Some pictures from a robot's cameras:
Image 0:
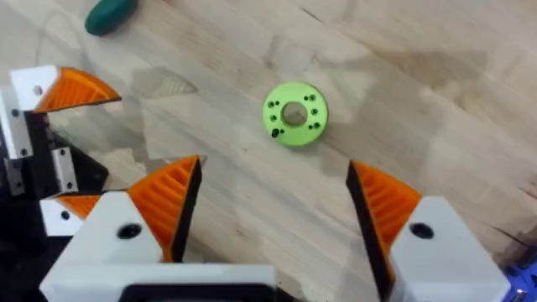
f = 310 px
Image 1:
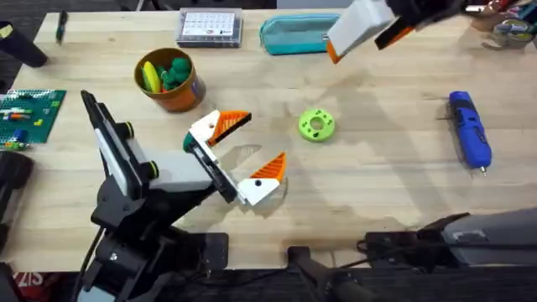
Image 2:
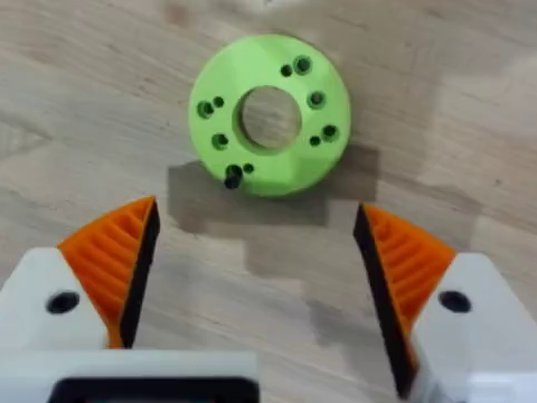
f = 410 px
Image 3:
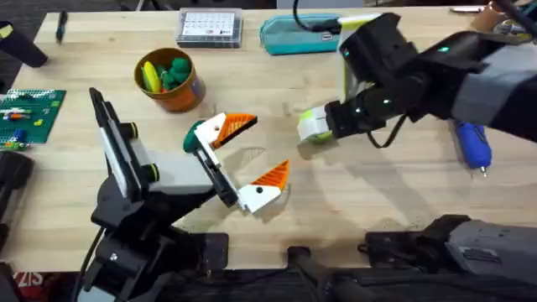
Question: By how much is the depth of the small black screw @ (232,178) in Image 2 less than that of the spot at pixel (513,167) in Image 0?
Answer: 17.0 centimeters.

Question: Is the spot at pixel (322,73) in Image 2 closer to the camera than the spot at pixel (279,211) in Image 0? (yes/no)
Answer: Yes.

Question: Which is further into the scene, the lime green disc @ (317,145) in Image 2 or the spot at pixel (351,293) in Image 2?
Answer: The spot at pixel (351,293) in Image 2.

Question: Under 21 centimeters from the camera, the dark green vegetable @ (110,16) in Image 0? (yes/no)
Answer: No.

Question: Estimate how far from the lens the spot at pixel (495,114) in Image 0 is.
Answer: ~38.9 centimeters.

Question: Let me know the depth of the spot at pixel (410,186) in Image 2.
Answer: ~24.8 centimeters.

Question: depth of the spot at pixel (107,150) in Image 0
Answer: ~51.4 centimeters.

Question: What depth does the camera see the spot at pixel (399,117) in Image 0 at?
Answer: ~41.3 centimeters.

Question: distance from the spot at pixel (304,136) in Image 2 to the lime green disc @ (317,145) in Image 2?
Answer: ~0.9 centimeters.

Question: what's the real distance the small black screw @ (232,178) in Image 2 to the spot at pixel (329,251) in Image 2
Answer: ~8.3 centimeters.

